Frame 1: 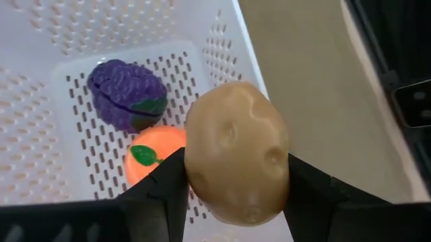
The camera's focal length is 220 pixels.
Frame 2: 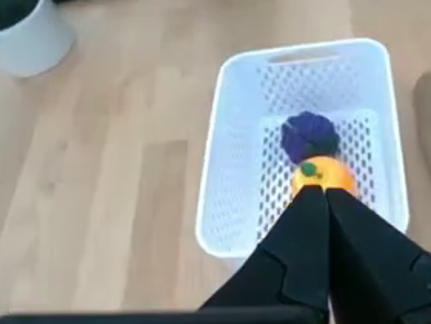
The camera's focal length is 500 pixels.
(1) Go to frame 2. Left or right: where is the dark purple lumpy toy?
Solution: right
